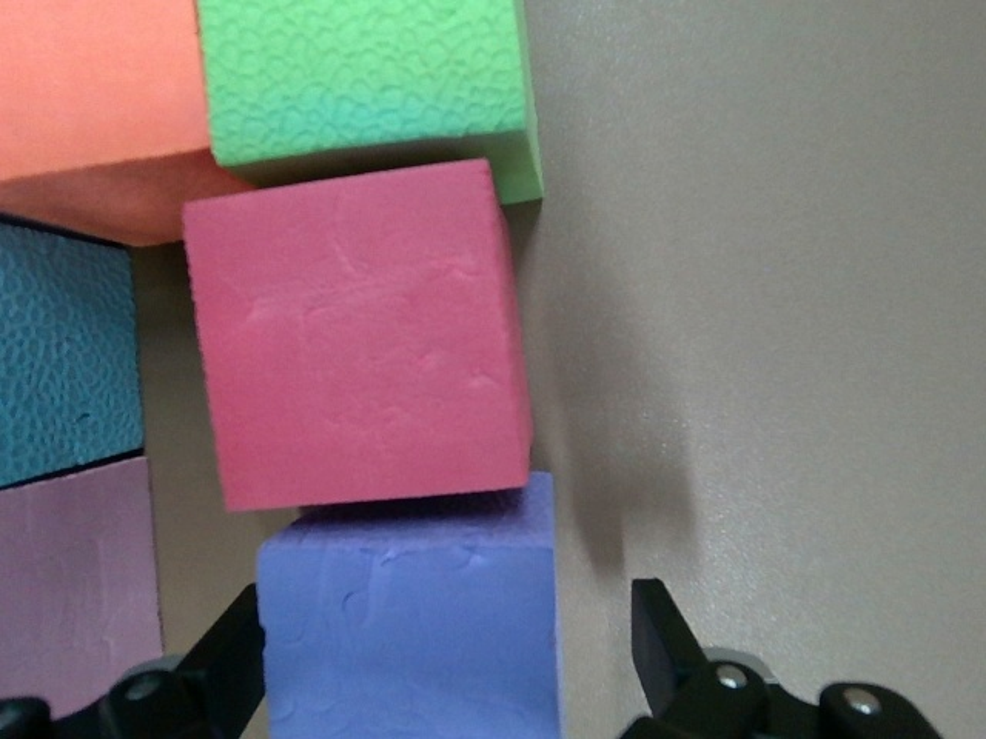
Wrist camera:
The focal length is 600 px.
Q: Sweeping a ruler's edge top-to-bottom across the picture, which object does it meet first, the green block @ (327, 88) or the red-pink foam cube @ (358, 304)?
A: the green block
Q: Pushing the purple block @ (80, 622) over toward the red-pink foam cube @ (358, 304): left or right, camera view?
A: right
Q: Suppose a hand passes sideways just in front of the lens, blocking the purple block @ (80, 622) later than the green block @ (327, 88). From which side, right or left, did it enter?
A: right
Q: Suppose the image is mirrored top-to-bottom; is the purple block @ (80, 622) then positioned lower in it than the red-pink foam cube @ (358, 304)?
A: no
